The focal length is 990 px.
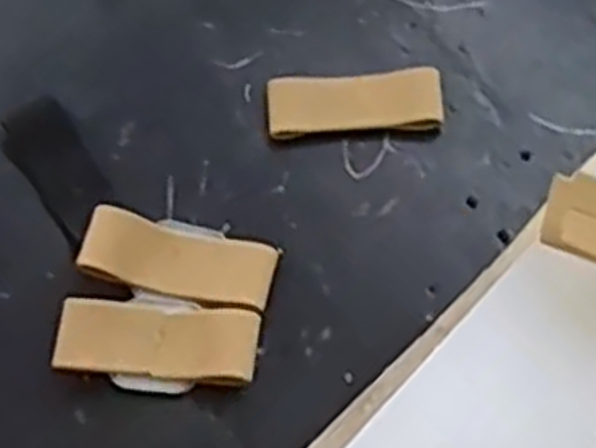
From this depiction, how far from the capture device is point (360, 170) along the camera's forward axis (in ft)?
1.114

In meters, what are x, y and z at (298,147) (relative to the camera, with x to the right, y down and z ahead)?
(0.000, -0.027, 0.343)

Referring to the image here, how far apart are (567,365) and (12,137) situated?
7.98 inches

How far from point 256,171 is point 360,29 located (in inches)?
2.58

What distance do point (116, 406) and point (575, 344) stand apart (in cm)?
14.0

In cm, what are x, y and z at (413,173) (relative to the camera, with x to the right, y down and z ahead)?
(4.0, -1.8, 33.9)

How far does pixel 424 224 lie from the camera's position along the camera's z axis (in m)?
0.333

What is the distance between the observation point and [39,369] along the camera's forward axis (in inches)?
12.48

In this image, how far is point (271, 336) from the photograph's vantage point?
0.319 m

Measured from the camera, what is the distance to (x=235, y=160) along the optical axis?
344 mm

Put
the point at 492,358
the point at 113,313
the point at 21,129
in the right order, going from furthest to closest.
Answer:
the point at 21,129 → the point at 113,313 → the point at 492,358

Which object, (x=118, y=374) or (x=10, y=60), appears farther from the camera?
(x=10, y=60)

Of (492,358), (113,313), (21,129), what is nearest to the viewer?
(492,358)

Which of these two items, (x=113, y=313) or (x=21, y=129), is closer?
(x=113, y=313)

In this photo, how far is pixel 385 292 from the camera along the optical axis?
325 millimetres

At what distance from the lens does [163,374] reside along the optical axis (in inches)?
12.22

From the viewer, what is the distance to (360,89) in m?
0.343

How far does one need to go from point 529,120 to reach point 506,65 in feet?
0.075

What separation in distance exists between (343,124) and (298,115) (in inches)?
0.63

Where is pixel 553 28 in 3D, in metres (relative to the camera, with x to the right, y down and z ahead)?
(0.094, -0.072, 0.356)

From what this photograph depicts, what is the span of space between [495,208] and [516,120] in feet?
0.114

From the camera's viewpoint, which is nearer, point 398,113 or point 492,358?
point 492,358

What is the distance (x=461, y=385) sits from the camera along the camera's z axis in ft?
0.867
